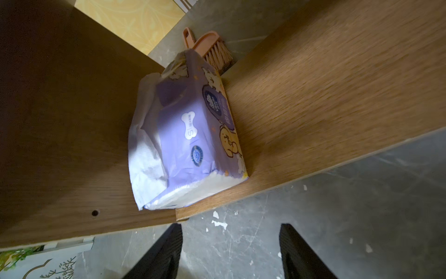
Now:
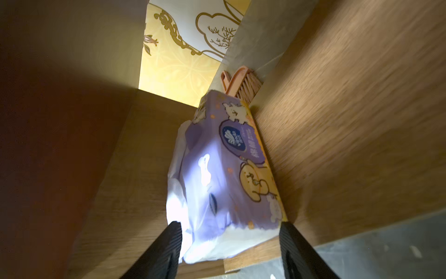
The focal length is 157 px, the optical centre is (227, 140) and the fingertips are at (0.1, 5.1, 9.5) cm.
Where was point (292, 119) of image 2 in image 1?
[260, 100]
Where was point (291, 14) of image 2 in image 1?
[269, 4]
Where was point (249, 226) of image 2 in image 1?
[225, 173]
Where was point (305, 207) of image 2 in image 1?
[260, 164]
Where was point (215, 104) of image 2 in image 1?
[196, 66]
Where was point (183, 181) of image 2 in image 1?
[153, 134]
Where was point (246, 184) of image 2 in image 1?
[223, 142]
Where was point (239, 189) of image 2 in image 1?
[220, 145]
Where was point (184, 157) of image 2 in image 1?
[153, 110]
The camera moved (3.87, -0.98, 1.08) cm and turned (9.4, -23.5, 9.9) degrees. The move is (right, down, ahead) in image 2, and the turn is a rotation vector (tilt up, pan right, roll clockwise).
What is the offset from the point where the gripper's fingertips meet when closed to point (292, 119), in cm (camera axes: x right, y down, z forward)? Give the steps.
In image 1: (260, 100)
Lens distortion: small
With the camera's turn undone = (260, 100) rotated by (-9.4, 23.5, -9.9) degrees = (329, 110)
Disparity in x = 329 - 292 = 37 px
Pixels from centre = 329 - 227 = 102 px
Depth = (focal length · move right - pixels from centre · move ahead) / disparity = (157 · 3.87 - 102 · 1.08) / 37 = (607.59 - 110.16) / 37 = 497.43 / 37 = 13.4 cm
Right of the camera = (x - centre x) · depth / focal length = (292 - 227) · 13.4 / 157 = 5.5 cm
Down from the camera = (y - centre y) · depth / focal length = (119 - 140) · 13.4 / 157 = -1.8 cm
Offset = (right, down, depth) - fingertips = (5.5, -1.8, 13.4) - (0.1, 5.1, 9.5) = (5.4, -6.9, 3.9) cm
Between the fingers? no
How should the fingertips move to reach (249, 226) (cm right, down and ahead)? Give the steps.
In image 1: (225, 173)
Lens distortion: small
With the camera's turn undone = (225, 173) rotated by (-9.4, 23.5, -9.9) degrees = (304, 200)
Disparity in x = 304 - 249 = 55 px
Pixels from centre = 304 - 227 = 77 px
Depth = (focal length · move right - pixels from centre · move ahead) / disparity = (157 · 3.87 - 77 · 1.08) / 55 = (607.59 - 83.16) / 55 = 524.43 / 55 = 9.5 cm
Right of the camera ≈ 1.3 cm
Down from the camera ≈ 4.9 cm
Offset = (right, down, depth) - fingertips = (1.3, 4.9, 9.5) - (0.1, 5.1, 9.5) = (1.2, -0.2, 0.0) cm
Between the fingers? yes
